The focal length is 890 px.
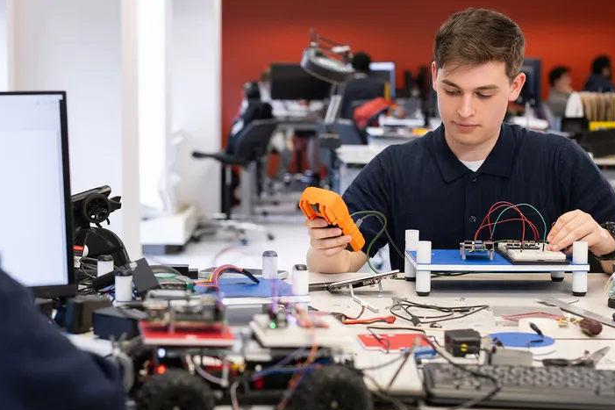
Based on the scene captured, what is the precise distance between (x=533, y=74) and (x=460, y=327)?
17.5 feet

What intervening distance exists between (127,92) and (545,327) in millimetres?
2209

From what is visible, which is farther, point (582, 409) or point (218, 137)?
point (218, 137)

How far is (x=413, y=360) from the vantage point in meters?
1.28

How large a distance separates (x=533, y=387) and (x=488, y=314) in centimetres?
47

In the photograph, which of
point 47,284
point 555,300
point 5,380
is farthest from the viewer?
point 555,300

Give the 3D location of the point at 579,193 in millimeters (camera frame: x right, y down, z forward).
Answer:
(632, -26, 2116)

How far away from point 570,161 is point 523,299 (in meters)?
0.49

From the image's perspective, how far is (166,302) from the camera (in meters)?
1.11

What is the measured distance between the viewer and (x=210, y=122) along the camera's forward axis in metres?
7.68

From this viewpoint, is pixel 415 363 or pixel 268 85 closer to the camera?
pixel 415 363

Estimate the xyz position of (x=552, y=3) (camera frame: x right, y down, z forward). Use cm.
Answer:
(319, -263, 1191)

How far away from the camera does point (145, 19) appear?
619 cm

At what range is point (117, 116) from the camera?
322 cm

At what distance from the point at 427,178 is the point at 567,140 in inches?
13.9

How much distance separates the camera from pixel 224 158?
22.7ft

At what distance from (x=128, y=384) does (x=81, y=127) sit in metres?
2.33

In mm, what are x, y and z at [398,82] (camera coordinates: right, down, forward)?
(1199, -1622, 11887)

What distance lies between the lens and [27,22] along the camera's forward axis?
3.12 m

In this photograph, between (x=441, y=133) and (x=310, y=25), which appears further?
(x=310, y=25)

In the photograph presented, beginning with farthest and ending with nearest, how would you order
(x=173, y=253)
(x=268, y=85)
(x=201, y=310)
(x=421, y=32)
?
(x=421, y=32) > (x=268, y=85) > (x=173, y=253) > (x=201, y=310)

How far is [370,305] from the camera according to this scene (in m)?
1.68

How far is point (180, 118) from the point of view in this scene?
7682 mm
